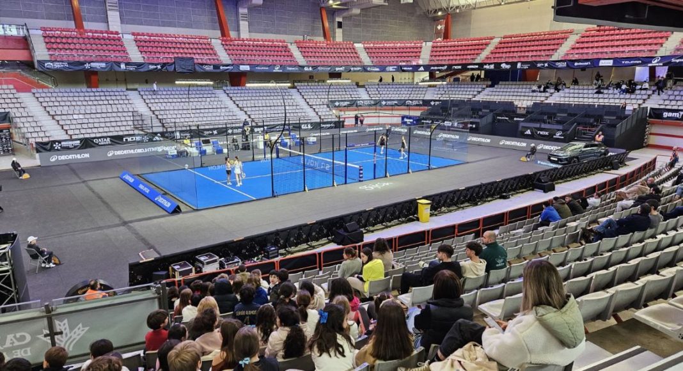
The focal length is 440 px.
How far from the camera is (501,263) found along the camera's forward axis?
25.8 ft

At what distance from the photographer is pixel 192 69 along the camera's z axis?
38688 millimetres

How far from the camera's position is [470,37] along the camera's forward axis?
184ft

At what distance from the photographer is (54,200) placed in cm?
2014

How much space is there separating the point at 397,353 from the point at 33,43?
39.7 metres

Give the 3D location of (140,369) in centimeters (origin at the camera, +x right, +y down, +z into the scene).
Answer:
(-247, 226, 539)

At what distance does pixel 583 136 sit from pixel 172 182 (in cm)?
2896

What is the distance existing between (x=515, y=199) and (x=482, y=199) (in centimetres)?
168

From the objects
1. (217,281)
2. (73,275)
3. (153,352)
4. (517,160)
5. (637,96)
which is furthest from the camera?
(637,96)

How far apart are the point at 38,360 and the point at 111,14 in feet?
133

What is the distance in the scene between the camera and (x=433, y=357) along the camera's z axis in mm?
4516

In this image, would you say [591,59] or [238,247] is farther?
[591,59]

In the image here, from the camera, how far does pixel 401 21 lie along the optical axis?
59.3 meters

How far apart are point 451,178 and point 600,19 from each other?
17714mm

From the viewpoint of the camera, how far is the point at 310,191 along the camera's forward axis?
2191 centimetres

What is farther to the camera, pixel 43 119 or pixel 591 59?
pixel 591 59

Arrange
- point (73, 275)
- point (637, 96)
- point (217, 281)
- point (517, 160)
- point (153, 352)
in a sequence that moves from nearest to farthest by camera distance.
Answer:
point (153, 352), point (217, 281), point (73, 275), point (517, 160), point (637, 96)

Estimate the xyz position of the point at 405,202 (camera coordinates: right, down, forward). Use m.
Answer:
(2.58, 0.68, 17.61)

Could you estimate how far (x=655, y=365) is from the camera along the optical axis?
3.65m

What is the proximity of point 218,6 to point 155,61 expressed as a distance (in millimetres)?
10230

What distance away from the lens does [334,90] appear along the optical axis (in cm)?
4991

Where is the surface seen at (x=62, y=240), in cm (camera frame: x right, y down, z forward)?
(-972, 193, 1530)

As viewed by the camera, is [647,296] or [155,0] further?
[155,0]
